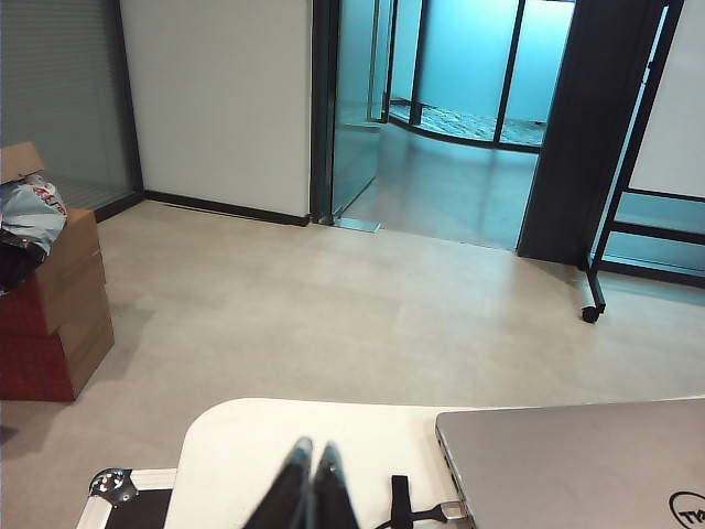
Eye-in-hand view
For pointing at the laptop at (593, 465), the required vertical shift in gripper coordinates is down.
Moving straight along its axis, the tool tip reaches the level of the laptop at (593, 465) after 200 millimeters.
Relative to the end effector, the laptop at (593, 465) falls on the right.
